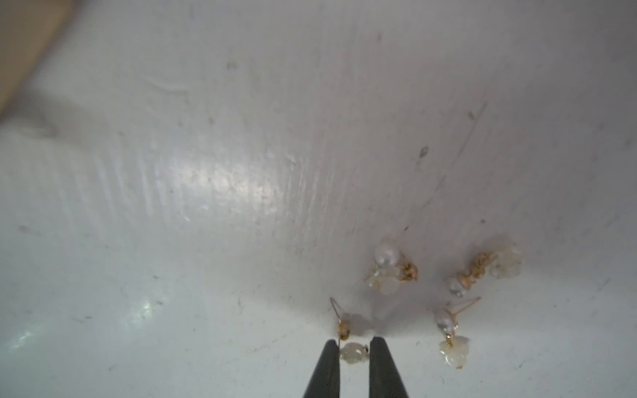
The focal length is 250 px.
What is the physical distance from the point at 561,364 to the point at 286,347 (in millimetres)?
126

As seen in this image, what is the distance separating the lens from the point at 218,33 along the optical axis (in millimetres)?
55

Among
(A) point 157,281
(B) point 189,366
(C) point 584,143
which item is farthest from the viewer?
(B) point 189,366

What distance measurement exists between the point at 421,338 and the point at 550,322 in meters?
0.051

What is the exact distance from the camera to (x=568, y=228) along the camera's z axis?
0.242 ft

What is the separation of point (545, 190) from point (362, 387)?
0.109m

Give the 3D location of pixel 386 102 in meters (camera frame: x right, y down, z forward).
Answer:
(0.017, -0.022, 0.060)

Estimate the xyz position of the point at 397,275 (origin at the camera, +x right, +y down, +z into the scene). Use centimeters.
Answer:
(2.7, 2.5, 8.2)

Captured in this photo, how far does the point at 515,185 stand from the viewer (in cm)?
6.8

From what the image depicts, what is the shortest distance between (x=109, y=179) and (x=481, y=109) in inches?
3.93

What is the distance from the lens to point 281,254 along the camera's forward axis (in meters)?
0.081

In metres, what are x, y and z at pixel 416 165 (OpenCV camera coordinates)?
(0.027, -0.008, 0.067)

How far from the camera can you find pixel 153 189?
0.072 m

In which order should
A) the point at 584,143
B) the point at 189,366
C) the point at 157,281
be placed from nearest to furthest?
the point at 584,143 → the point at 157,281 → the point at 189,366

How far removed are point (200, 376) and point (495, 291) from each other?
131 mm

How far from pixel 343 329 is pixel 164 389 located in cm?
9.6

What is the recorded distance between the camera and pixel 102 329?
10.1cm

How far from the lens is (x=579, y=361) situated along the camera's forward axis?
0.104 metres

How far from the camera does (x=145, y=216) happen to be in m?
0.076

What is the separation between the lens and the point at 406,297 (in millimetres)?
88

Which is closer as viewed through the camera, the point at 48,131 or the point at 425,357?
the point at 48,131

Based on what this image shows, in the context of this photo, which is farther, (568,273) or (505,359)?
(505,359)

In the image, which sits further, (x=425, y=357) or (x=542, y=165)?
(x=425, y=357)
